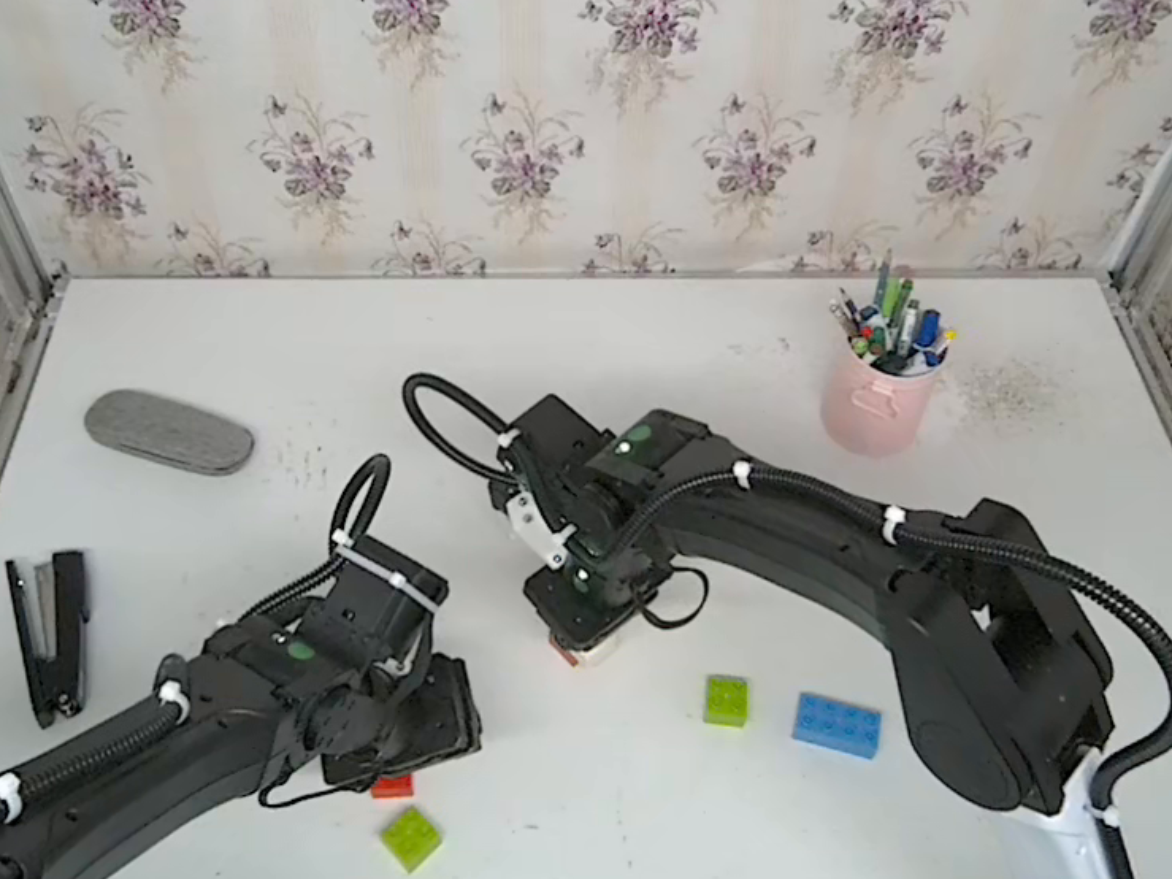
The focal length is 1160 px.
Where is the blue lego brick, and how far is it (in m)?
(819, 719), 0.897 m
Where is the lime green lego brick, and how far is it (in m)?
(411, 838), 0.840 m
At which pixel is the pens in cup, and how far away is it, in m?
(893, 335), 1.058 m
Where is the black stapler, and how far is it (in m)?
(53, 594), 0.955 m
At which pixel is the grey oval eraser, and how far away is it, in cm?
(162, 427), 104.6 cm
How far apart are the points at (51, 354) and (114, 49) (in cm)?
31.0
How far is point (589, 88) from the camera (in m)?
1.099
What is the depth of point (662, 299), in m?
1.241
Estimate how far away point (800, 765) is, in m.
0.893
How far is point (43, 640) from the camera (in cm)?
93.7
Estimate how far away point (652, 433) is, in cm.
71.8
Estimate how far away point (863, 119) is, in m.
1.133
